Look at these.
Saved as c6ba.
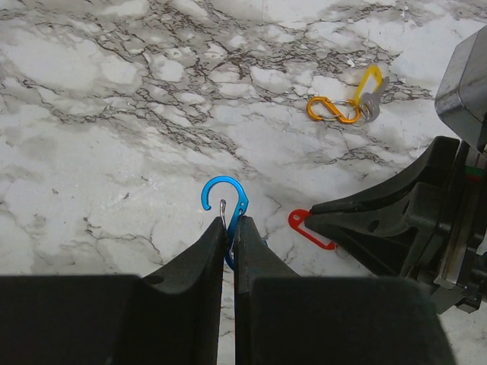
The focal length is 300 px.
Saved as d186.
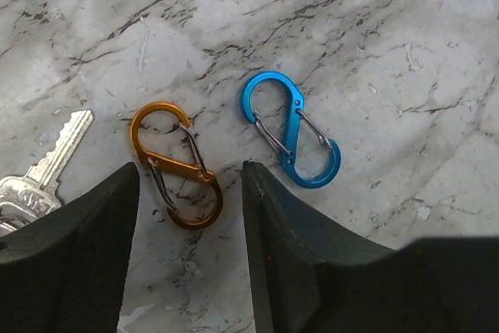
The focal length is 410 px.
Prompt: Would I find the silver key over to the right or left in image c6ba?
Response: Right.

